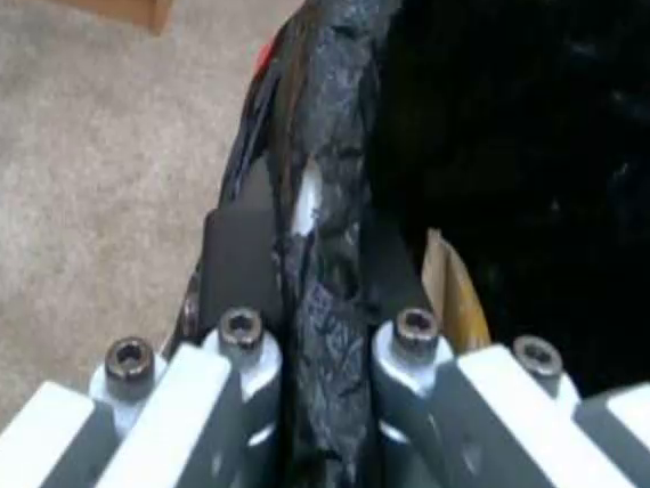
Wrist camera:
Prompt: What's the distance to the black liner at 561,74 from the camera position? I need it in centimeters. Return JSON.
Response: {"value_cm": 22.6}

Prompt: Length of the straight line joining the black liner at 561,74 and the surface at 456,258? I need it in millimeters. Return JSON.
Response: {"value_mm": 85}

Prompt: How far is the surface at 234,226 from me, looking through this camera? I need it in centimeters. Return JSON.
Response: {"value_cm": 10.9}

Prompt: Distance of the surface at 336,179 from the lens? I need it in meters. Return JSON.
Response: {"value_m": 0.098}

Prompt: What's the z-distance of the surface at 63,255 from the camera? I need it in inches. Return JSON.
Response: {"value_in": 21.3}

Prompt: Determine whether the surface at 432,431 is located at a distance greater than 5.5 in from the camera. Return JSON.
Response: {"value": false}

